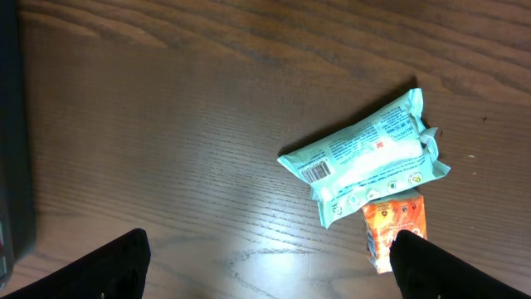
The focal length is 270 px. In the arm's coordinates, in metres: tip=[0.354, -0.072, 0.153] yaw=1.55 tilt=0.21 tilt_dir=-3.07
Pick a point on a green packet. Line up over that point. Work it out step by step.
Green packet: pixel (373, 160)
Going straight down, the gripper lands at: (270, 142)
Error right in the image: about 0.088 m
Error up in the image: about -0.008 m
Image right, in the arm's axes = (cos(yaw), sin(yaw)) = (cos(1.55), sin(1.55)) = (0.021, 1.000)
Image up, in the arm's axes = (-sin(yaw), cos(yaw)) = (-1.000, 0.021)
Move = error right * image right + error up * image up = 0.088 * (0.021, 1.000) + (-0.008) * (-1.000, 0.021) = (0.010, 0.088) m
Goal = tip + move = (0.354, -0.072) + (0.010, 0.088) = (0.364, 0.016) m
Distance to move = sqrt(0.010^2 + 0.088^2) = 0.089 m
Already lined up (within 0.02 m)? 0.089 >= 0.02, so no
